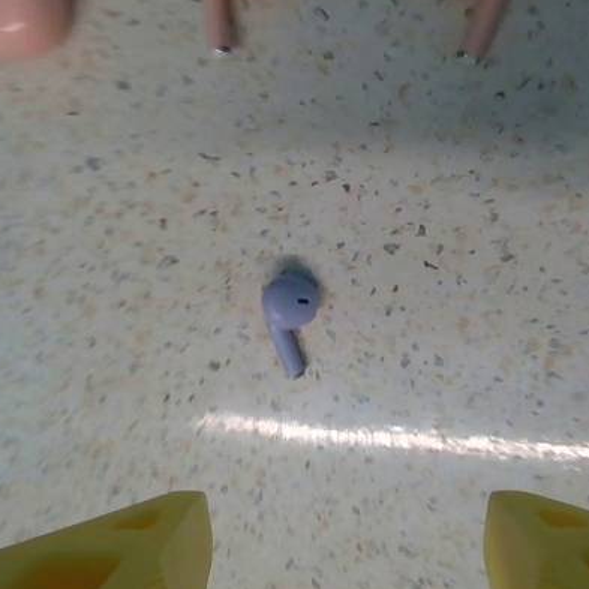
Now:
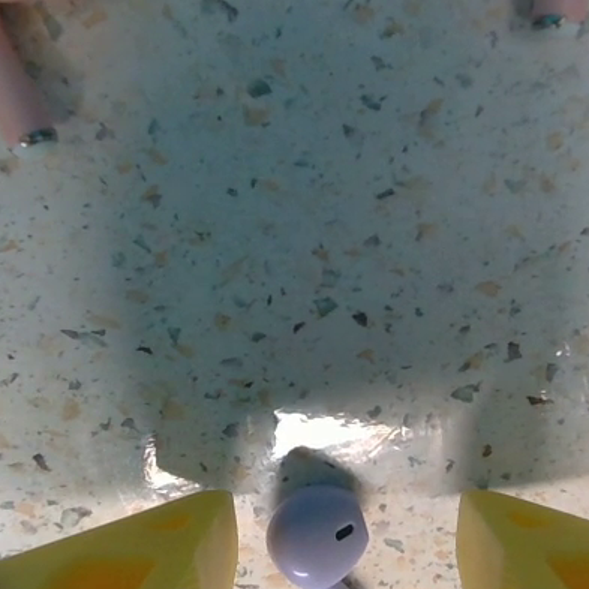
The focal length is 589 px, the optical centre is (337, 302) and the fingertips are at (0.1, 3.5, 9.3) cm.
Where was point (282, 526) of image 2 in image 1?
[271, 286]
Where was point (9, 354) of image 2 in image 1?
[170, 158]
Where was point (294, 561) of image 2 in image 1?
[274, 307]
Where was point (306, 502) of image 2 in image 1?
[289, 280]
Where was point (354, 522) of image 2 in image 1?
[310, 299]
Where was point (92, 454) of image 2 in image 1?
[190, 227]
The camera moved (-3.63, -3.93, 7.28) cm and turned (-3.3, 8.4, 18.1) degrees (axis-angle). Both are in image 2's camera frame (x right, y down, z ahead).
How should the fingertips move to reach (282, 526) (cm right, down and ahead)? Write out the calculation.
Match in image 1: (271, 286)
Lens distortion: small
Corrected for the turn = (271, 286) rotated by (3.3, -8.4, -18.1) degrees = (175, 287)
Shift in y = 287 - 526 = -239 px
Pixels from centre = 287 - 302 = -15 px
Depth = (focal length * move down - pixels from centre * move ahead) / shift = (589 * (-3.93) - (-15) * 7.28) / (-239) = (-2314.77 - (-109.2)) / (-239) = -2205.57 / (-239) = 9.2 cm
Right of the camera = (x - centre x) * depth / focal length = (282 - 337) * 9.2 / 589 = -0.9 cm
Down from the camera = (y - centre y) * depth / focal length = (526 - 302) * 9.2 / 589 = 3.5 cm
Offset = (right, down, depth) - fingertips = (-0.9, 3.5, 9.2) - (0.1, 3.5, 9.3) = (-1.0, 0.0, -0.1) cm
Is that point where the fingertips would close? yes
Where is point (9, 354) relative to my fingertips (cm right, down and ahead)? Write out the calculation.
Match in image 1: (170, 158)
Lens distortion: small
Corrected for the turn = (170, 158) rotated by (3.3, -8.4, -18.1) degrees = (24, 190)
Shift in y = 190 - 354 = -164 px
Pixels from centre = 190 - 302 = -112 px
Depth = (focal length * move down - pixels from centre * move ahead) / shift = (589 * (-3.93) - (-112) * 7.28) / (-164) = (-2314.77 - (-815.36)) / (-164) = -1499.41 / (-164) = 9.1 cm
Right of the camera = (x - centre x) * depth / focal length = (9 - 337) * 9.1 / 589 = -5.1 cm
Down from the camera = (y - centre y) * depth / focal length = (354 - 302) * 9.1 / 589 = 0.8 cm
Offset = (right, down, depth) - fingertips = (-5.1, 0.8, 9.1) - (0.1, 3.5, 9.3) = (-5.2, -2.7, -0.2) cm
Is that point where the fingertips would close? no
